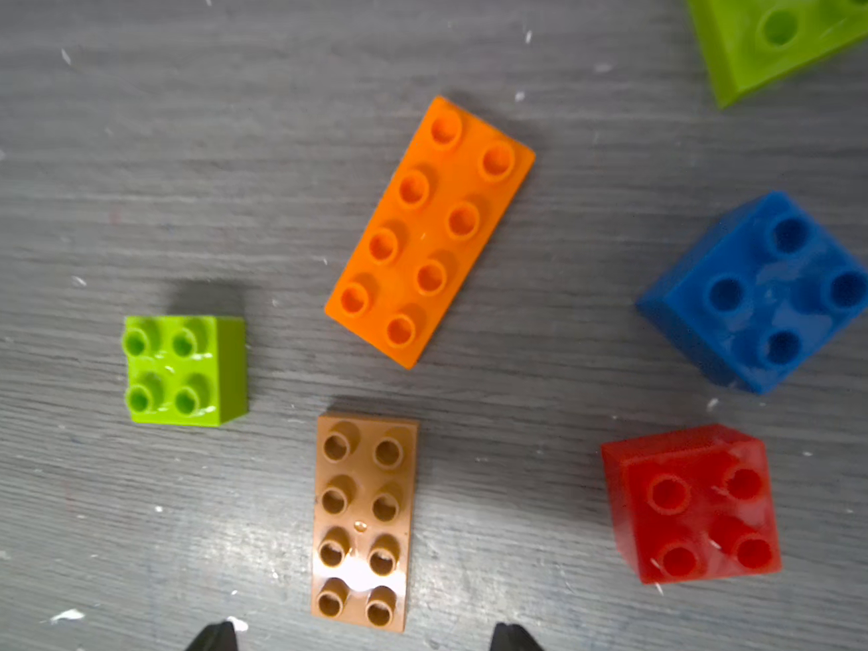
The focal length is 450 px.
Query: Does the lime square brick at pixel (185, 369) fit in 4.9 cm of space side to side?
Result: yes
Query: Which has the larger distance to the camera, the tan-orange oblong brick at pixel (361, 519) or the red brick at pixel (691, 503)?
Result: tan-orange oblong brick
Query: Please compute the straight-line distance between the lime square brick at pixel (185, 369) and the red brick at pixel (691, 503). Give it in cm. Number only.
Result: 14.3
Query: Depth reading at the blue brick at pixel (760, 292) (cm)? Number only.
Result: 10.1
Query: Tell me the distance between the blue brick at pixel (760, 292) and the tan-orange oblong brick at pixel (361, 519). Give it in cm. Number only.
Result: 11.5
